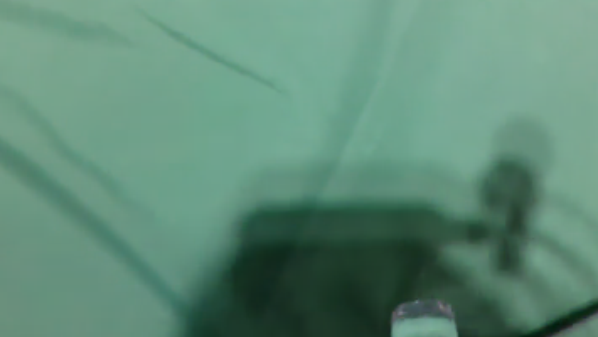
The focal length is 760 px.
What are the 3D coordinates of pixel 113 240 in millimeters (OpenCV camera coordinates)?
(-92, 36, 377)

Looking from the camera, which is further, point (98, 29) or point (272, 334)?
point (272, 334)

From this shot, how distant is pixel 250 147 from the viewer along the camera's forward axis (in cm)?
37.1

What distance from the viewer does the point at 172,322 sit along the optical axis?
0.385m

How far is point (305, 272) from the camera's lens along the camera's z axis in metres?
0.383

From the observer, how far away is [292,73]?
1.198 ft

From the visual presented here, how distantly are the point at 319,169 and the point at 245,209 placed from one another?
42mm

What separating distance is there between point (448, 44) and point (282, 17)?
0.262 ft

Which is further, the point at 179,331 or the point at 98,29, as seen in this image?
the point at 179,331

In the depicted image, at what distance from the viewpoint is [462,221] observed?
1.249 ft

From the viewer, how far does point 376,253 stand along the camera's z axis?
38.2 centimetres

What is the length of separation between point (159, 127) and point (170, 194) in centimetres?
3.3

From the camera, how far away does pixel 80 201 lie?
0.373 meters

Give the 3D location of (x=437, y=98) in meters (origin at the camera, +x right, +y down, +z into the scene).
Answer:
(0.066, -0.033, 0.369)

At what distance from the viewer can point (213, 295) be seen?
0.384 m

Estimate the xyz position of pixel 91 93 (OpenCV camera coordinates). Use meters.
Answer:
(-0.098, -0.035, 0.364)

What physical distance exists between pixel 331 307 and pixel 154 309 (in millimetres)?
90

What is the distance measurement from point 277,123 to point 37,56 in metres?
0.115

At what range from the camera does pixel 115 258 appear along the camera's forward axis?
0.378m

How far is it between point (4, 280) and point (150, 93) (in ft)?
0.394
